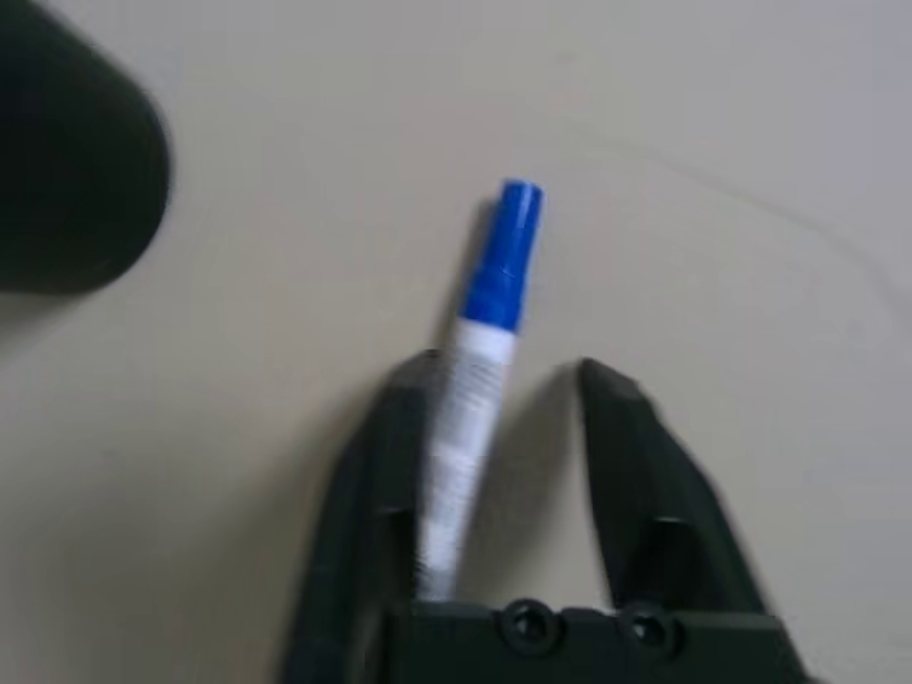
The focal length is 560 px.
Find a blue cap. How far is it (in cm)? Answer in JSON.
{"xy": [499, 281], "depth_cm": 13.8}
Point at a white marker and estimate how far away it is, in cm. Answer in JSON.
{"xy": [479, 355], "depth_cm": 13.5}
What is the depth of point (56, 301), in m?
0.160
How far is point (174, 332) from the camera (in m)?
0.157
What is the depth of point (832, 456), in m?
0.141
